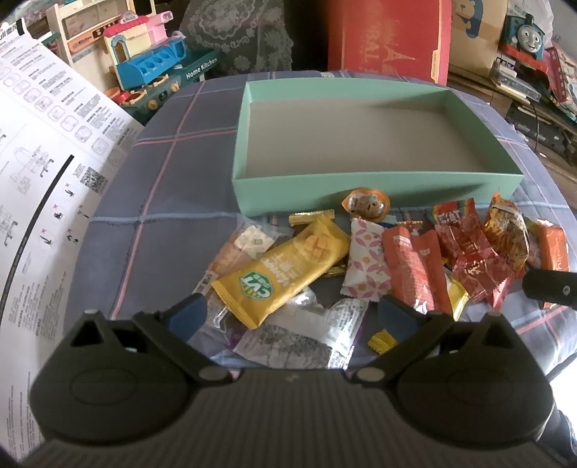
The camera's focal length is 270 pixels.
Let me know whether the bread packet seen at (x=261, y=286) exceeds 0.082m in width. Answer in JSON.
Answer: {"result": false}
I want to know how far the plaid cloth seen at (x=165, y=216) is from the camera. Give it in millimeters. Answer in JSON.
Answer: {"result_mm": 299}
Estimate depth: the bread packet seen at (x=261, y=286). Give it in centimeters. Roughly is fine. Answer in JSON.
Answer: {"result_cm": 21}
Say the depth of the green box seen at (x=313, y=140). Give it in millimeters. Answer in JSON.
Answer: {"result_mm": 368}
